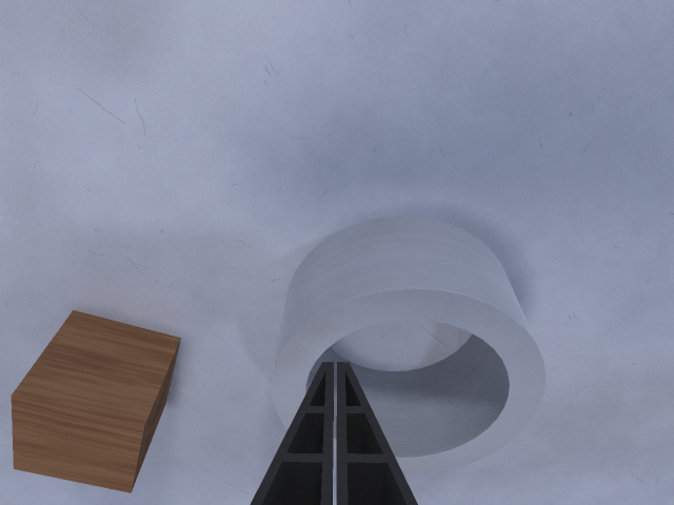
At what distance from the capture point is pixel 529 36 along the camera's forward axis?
0.531 ft

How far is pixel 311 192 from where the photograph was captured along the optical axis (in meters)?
0.20

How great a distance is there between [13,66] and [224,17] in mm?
77

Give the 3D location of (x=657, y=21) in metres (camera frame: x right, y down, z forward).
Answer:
(0.102, -0.074, 0.158)

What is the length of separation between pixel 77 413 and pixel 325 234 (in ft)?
0.40

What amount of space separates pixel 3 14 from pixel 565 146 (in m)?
0.20

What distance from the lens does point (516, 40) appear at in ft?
0.53

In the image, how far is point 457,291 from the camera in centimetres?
16.1

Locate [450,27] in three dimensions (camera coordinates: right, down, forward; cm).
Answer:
(3.7, -7.3, 16.1)

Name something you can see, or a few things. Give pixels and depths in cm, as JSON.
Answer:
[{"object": "cube", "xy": [93, 402], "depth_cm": 19.8}]

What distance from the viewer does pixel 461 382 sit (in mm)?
224

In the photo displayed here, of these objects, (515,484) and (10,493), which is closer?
(515,484)

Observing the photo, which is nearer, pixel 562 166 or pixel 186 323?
pixel 562 166

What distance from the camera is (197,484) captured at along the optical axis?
30.8cm

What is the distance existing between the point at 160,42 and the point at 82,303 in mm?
127

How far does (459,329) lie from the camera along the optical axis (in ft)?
0.76

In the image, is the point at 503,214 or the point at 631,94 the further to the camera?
the point at 503,214

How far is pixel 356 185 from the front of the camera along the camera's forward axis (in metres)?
0.19
